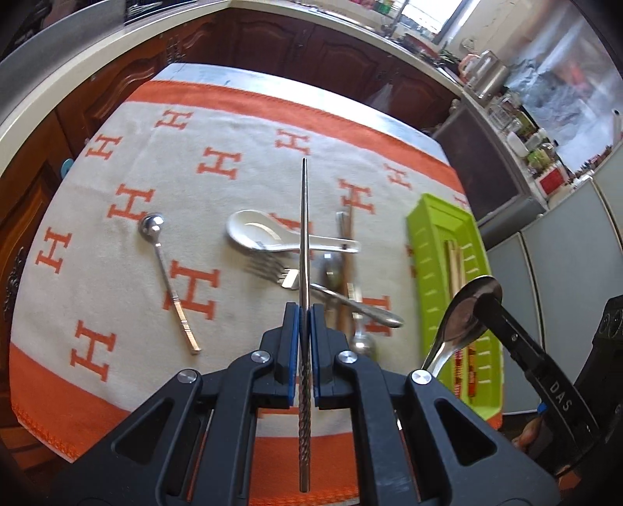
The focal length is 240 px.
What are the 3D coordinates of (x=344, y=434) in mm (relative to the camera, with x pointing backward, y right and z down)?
(-164, 36, 172)

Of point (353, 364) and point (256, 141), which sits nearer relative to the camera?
point (353, 364)

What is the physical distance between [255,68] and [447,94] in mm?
876

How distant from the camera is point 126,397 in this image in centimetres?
12.2

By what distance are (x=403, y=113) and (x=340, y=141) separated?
0.876m

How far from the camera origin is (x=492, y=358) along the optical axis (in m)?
0.213

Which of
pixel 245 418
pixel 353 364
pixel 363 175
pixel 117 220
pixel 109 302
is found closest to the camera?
pixel 245 418

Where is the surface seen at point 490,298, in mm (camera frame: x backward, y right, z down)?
(-139, 141, 41)

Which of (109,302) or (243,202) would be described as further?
(243,202)

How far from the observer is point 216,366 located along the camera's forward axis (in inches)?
6.45

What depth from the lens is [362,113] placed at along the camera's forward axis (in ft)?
1.399

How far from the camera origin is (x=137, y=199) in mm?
200

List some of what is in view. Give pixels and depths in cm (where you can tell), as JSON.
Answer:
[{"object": "woven cloth", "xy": [129, 304], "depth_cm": 15.8}, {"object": "twisted steel chopstick", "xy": [304, 217]}]

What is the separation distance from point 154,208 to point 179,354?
14.1 centimetres

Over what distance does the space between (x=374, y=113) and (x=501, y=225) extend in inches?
23.30

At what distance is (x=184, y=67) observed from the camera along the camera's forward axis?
34.0 cm

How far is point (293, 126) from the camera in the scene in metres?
0.325

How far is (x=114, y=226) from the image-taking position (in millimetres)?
180
